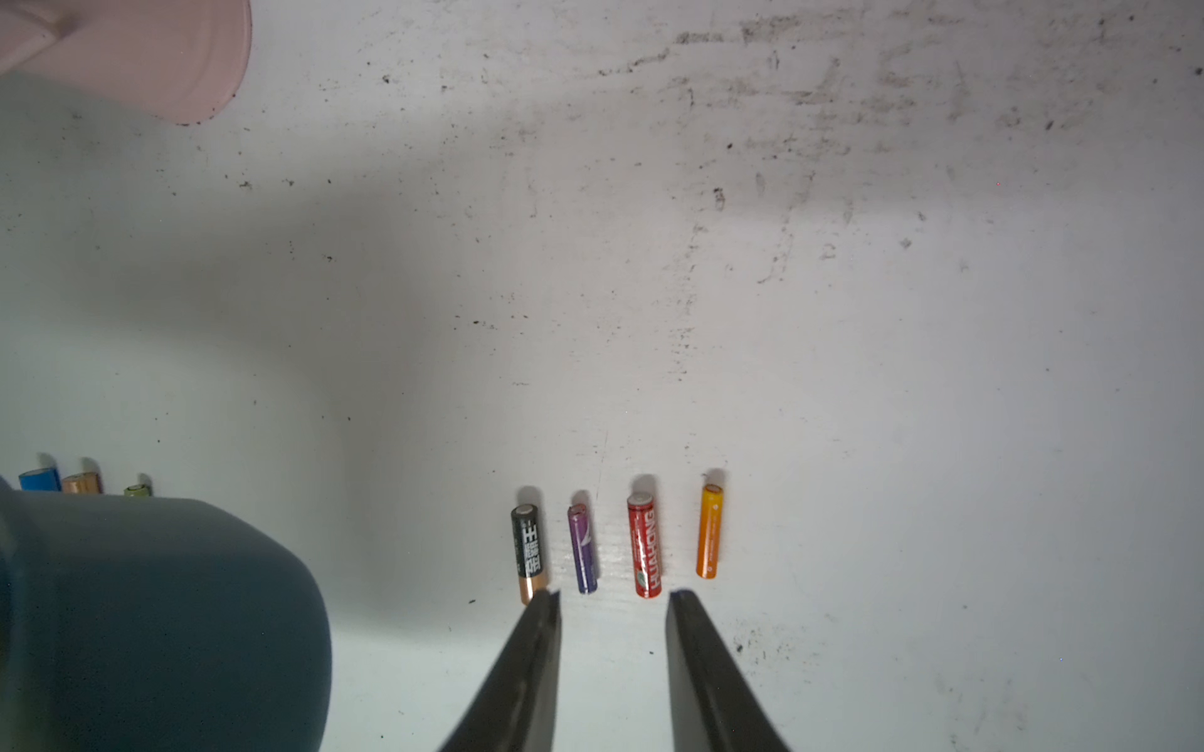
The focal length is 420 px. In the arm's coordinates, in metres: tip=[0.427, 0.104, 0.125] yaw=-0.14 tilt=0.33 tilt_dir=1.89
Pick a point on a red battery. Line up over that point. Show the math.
Red battery: at (641, 512)
Going straight down, the gripper lands at: (642, 440)
Offset right in the image ~ 0.001 m
Offset up in the image ~ -0.031 m
Image right, in the arm's axes = (cos(yaw), sin(yaw)) = (cos(-0.14), sin(-0.14)) = (0.990, -0.140)
Image up, in the arm's axes = (-sin(yaw), cos(yaw)) = (0.140, 0.990)
Move = offset right * image right + offset up * image up = 0.001 * (0.990, -0.140) + (-0.031) * (0.140, 0.990) = (-0.003, -0.031) m
Target = tip + move = (0.427, 0.104) + (-0.003, -0.031) = (0.424, 0.073) m
Length of the move = sqrt((-0.003)**2 + (-0.031)**2) = 0.031 m
Already lined up (within 0.02 m)? 0.031 >= 0.02, so no
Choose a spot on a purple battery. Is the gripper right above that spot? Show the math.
Purple battery: at (579, 512)
Going straight down, the gripper lands at: (642, 440)
Offset right in the image ~ -0.031 m
Offset up in the image ~ -0.036 m
Image right, in the arm's axes = (cos(yaw), sin(yaw)) = (cos(-0.14), sin(-0.14)) = (0.990, -0.140)
Image up, in the arm's axes = (-sin(yaw), cos(yaw)) = (0.140, 0.990)
Move = offset right * image right + offset up * image up = -0.031 * (0.990, -0.140) + (-0.036) * (0.140, 0.990) = (-0.036, -0.031) m
Target = tip + move = (0.427, 0.104) + (-0.036, -0.031) = (0.391, 0.073) m
Length of the move = sqrt((-0.036)**2 + (-0.031)**2) = 0.048 m
Lined up (within 0.02 m)? 0.048 >= 0.02, so no
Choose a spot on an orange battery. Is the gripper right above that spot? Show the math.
Orange battery: at (712, 494)
Going straight down, the gripper lands at: (642, 440)
Offset right in the image ~ 0.034 m
Offset up in the image ~ -0.021 m
Image right, in the arm's axes = (cos(yaw), sin(yaw)) = (cos(-0.14), sin(-0.14)) = (0.990, -0.140)
Image up, in the arm's axes = (-sin(yaw), cos(yaw)) = (0.140, 0.990)
Move = offset right * image right + offset up * image up = 0.034 * (0.990, -0.140) + (-0.021) * (0.140, 0.990) = (0.031, -0.026) m
Target = tip + move = (0.427, 0.104) + (0.031, -0.026) = (0.458, 0.078) m
Length of the move = sqrt(0.031**2 + (-0.026)**2) = 0.040 m
Lined up (within 0.02 m)? 0.040 >= 0.02, so no
